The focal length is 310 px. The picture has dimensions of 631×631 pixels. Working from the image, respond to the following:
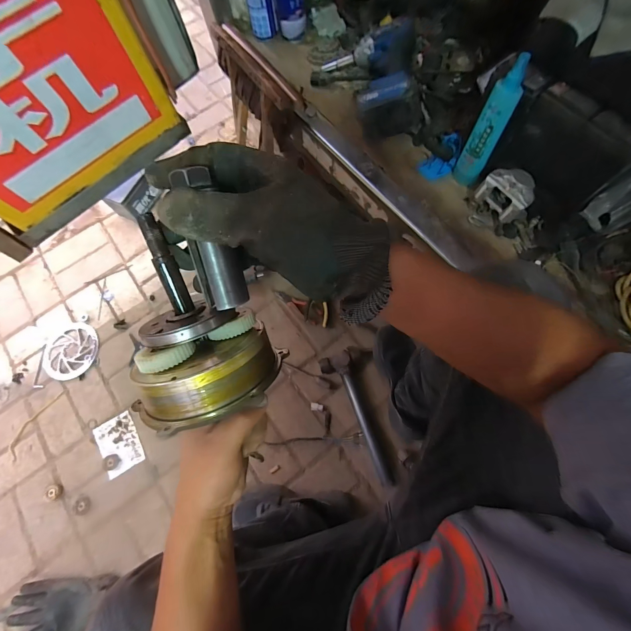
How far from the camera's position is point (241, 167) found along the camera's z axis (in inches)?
7.45

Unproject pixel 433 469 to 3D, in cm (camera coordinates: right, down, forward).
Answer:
(14.4, 18.8, 37.6)

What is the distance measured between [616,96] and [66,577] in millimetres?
1304

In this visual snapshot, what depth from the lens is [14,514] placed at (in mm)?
723

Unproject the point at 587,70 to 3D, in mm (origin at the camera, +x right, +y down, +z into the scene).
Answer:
(331, -299, 376)

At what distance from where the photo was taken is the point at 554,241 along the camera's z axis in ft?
1.71

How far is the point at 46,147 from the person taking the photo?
47.8cm

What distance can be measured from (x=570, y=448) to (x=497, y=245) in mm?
403

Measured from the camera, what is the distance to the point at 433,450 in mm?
380

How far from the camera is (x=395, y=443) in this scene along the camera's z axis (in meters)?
0.72

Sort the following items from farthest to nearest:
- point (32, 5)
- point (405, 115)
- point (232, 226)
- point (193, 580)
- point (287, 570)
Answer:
point (405, 115)
point (32, 5)
point (287, 570)
point (193, 580)
point (232, 226)

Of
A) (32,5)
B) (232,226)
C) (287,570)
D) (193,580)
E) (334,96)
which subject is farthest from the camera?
(334,96)

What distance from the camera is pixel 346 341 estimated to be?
2.658ft

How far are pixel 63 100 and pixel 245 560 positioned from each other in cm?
67.3

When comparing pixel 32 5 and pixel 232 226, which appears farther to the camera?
pixel 32 5

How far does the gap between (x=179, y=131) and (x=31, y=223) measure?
31.7cm

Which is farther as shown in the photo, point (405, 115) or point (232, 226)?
point (405, 115)

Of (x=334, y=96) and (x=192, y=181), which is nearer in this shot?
(x=192, y=181)

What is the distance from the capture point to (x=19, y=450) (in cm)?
76.5

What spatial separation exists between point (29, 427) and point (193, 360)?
0.89 m

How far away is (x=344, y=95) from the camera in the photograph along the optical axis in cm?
67.5

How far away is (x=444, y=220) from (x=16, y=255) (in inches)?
30.00

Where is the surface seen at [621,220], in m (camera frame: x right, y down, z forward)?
(0.490, -0.152, 0.495)
